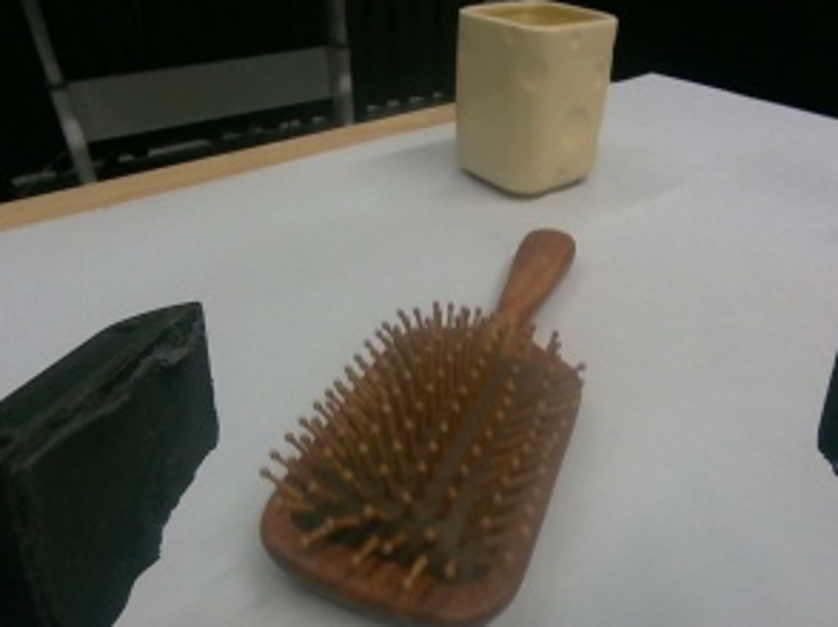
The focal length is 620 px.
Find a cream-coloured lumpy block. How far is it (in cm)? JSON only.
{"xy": [537, 44], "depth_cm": 36.5}
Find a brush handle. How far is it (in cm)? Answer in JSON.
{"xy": [545, 255], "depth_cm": 32.6}
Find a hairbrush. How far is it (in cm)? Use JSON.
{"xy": [406, 508], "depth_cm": 17.8}
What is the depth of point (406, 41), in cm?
231.4
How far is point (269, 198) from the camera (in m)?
0.420
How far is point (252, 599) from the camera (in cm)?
18.5
